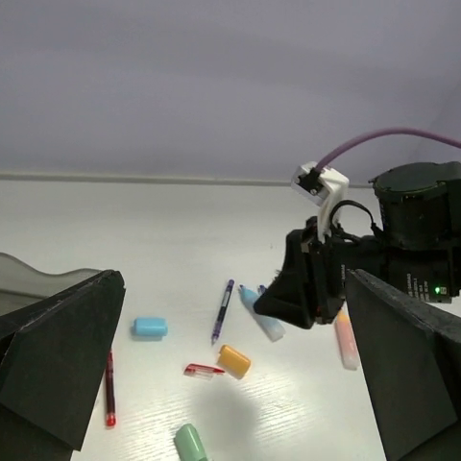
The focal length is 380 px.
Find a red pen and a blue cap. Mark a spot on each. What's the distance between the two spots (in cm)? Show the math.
Red pen: pixel (109, 387), depth: about 42.2 cm
Blue cap: pixel (150, 327), depth: about 48.3 cm
Difference across the image: about 6.2 cm
Depth difference = 48.3 - 42.2 = 6.1 cm
Straight-line distance = sqrt(difference across the image^2 + depth difference^2) = sqrt(6.2^2 + 6.1^2) = 8.7 cm
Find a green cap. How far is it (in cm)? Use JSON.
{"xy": [192, 445], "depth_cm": 39.5}
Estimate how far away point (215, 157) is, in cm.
80.6
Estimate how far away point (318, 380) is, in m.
0.516
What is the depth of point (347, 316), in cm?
61.1
